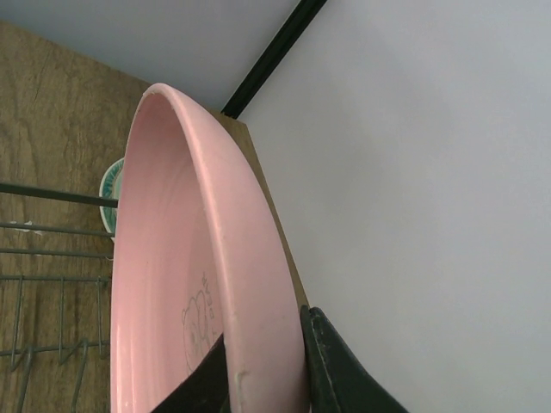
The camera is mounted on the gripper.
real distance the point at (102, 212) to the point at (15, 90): 22 centimetres
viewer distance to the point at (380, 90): 50 centimetres
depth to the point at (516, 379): 32 centimetres
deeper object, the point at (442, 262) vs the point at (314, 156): the point at (314, 156)
